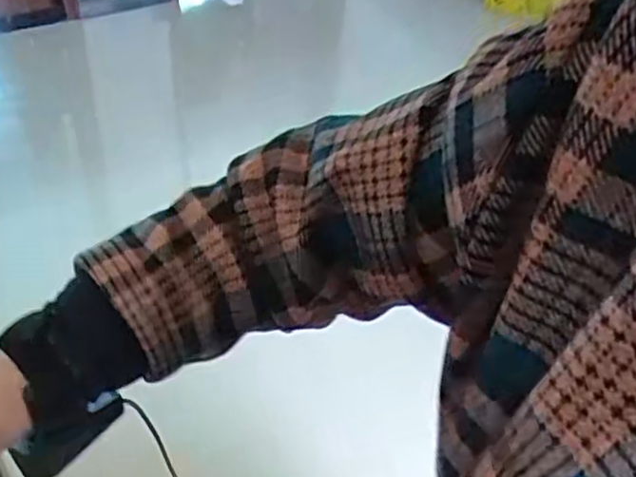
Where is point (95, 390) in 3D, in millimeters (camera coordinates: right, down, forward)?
(-120, 81, 353)

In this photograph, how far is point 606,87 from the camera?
255mm

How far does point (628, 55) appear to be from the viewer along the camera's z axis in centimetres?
25.4

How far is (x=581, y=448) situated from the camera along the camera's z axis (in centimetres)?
22.8

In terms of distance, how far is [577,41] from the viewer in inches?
10.90

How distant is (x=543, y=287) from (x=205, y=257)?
16.3 centimetres

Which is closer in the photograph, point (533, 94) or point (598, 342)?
point (598, 342)

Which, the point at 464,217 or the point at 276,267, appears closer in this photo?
the point at 464,217

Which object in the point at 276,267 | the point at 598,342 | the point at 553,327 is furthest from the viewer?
the point at 276,267

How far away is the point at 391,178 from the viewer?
0.323 metres

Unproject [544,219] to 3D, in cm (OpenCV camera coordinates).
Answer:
(7.2, -0.3, 26.4)

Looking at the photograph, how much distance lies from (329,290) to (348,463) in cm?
73.5

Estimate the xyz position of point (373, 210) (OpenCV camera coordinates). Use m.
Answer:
(0.021, -0.010, 0.330)

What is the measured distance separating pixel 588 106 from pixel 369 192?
3.79 inches

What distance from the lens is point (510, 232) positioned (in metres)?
0.289

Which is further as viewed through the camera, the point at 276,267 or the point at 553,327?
the point at 276,267

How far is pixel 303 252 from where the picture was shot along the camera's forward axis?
0.355 meters

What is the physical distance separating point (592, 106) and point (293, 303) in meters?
0.176

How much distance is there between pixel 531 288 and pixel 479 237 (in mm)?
30

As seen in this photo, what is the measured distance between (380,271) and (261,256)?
0.210 ft

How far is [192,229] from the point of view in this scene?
1.193ft

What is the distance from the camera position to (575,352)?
0.232 metres

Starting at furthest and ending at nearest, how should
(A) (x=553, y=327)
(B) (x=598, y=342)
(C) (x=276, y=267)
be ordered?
(C) (x=276, y=267)
(A) (x=553, y=327)
(B) (x=598, y=342)
